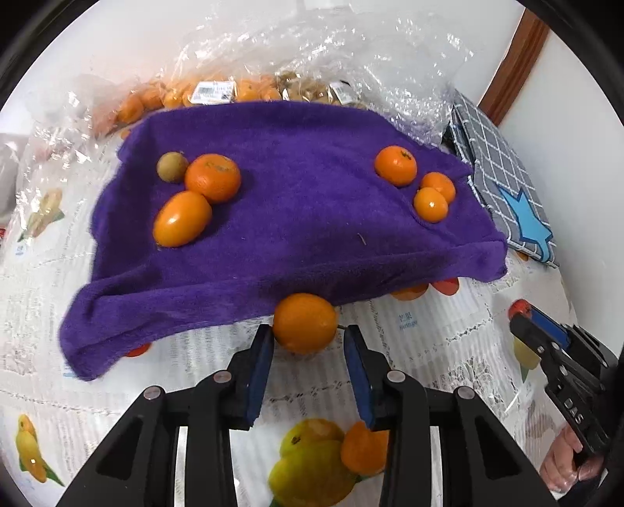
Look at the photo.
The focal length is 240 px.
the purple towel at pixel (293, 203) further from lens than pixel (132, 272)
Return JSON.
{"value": true}
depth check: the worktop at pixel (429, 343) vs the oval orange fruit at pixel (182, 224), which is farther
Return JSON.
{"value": "worktop"}
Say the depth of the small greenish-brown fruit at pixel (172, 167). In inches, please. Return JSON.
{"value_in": 6.1}
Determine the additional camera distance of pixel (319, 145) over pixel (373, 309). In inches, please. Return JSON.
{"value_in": 2.7}
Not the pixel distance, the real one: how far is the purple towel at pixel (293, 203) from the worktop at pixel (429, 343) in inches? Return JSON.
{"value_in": 5.9}
